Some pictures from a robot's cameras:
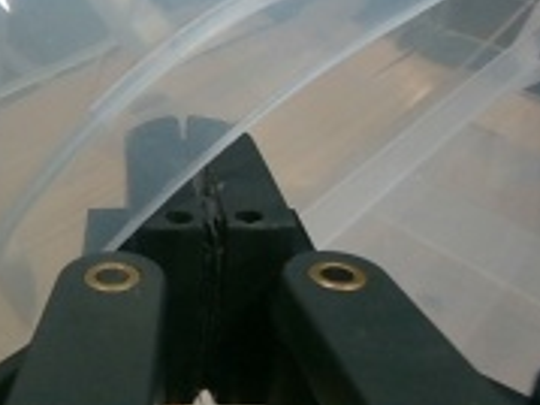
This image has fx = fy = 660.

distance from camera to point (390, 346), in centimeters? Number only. 6.8
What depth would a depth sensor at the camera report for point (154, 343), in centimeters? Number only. 6.5
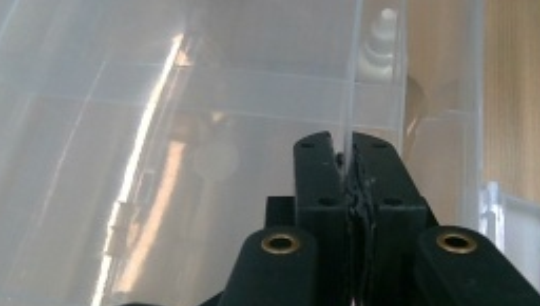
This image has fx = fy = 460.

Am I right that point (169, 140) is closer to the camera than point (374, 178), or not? No
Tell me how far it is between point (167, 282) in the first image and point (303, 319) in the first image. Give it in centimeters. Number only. 1.6
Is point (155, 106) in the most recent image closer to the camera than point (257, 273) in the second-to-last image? No
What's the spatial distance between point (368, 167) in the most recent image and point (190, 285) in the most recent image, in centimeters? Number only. 16.0
